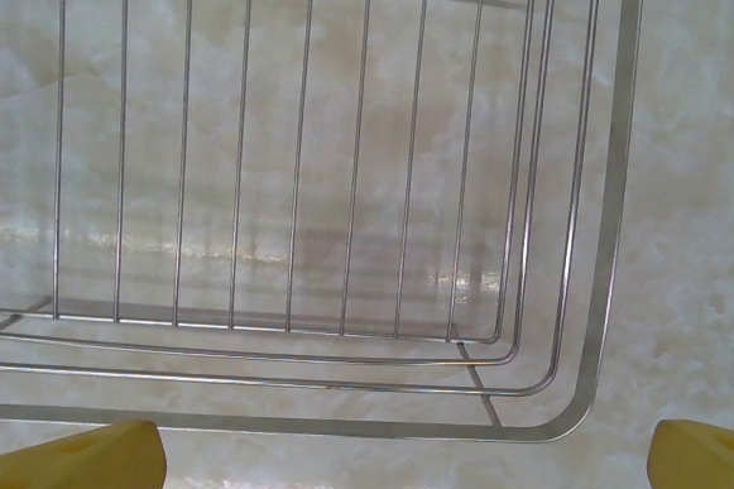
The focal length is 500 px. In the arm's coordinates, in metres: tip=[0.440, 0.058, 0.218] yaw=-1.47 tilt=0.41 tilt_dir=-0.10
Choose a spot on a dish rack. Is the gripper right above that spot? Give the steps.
Dish rack: at (392, 239)
Where the gripper would land: (375, 299)
Gap right in the picture ≈ 0.011 m
Gap up in the picture ≈ 0.036 m
Picture right, in the arm's axes = (cos(yaw), sin(yaw)) = (cos(-1.47), sin(-1.47)) = (0.101, -0.995)
Picture up, in the arm's axes = (-sin(yaw), cos(yaw)) = (0.995, 0.101)
Move = gap right × picture right + gap up × picture up = 0.011 × (0.101, -0.995) + 0.036 × (0.995, 0.101) = (0.037, -0.007) m
Target = tip + move = (0.440, 0.058) + (0.037, -0.007) = (0.477, 0.051) m
Length of the move = √(0.037² + (-0.007)²) = 0.038 m
Lined up (within 0.02 m)? 0.038 ≥ 0.02, so no
